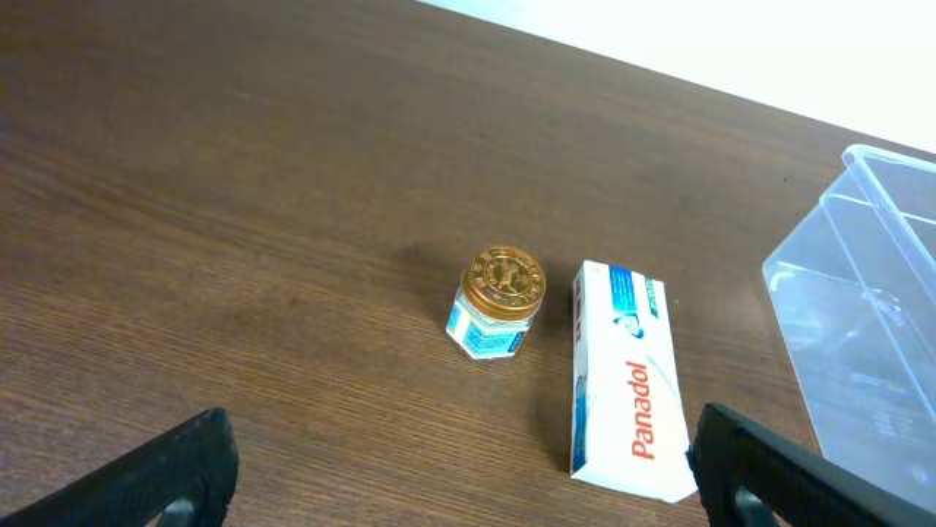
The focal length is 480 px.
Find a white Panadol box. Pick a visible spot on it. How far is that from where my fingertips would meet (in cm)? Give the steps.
Where the fingertips would meet: pixel (465, 432), depth: about 9.5 cm
White Panadol box: pixel (628, 381), depth: about 23.0 cm
Ahead = object depth - fingertip depth = 23.0 - 9.5 = 13.5 cm
Right of the fingertips: about 7.7 cm
Down from the fingertips: about 2.3 cm
Distance = sqrt(ahead^2 + right^2 + down^2) = sqrt(13.5^2 + 7.7^2 + 2.3^2) = 15.7 cm
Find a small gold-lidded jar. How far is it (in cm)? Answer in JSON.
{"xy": [497, 303], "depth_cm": 21.7}
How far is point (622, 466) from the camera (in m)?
0.204
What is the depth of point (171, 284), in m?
0.244
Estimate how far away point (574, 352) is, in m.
0.258
